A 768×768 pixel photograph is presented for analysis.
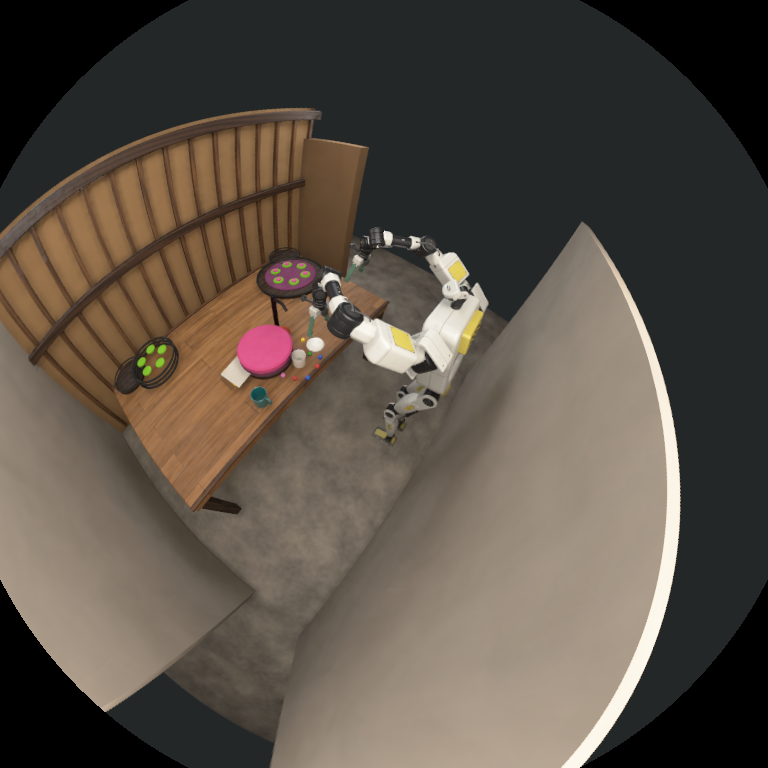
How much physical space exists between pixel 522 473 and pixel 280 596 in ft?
6.743

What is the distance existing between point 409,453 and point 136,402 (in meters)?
2.315

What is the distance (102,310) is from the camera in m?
1.060

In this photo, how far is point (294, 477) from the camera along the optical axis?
6.602 ft

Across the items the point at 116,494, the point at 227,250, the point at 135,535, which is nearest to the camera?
the point at 135,535

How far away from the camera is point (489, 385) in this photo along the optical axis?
5.354 ft

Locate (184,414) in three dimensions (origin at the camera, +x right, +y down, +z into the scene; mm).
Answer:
(-1258, 192, 1294)

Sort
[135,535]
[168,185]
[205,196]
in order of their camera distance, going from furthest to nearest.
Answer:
[205,196] > [168,185] > [135,535]

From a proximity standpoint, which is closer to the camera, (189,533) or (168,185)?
(168,185)

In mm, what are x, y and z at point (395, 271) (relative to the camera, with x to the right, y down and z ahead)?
(177, -1735, 3749)

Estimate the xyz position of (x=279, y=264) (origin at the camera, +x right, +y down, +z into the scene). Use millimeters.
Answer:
(-960, -1098, 2082)

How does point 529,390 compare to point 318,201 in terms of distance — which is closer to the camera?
point 529,390

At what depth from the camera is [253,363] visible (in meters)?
1.459

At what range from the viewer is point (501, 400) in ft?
3.978

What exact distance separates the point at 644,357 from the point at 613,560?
0.409m

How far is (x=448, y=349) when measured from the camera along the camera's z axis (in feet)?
3.439

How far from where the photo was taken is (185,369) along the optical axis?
1439 millimetres

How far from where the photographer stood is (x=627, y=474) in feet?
0.908

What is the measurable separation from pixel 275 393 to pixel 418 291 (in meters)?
2.772

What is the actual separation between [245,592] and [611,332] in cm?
247.9

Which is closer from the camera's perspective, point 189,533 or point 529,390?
point 529,390

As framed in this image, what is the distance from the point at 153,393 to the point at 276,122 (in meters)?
2.410

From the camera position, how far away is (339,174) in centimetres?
185.7
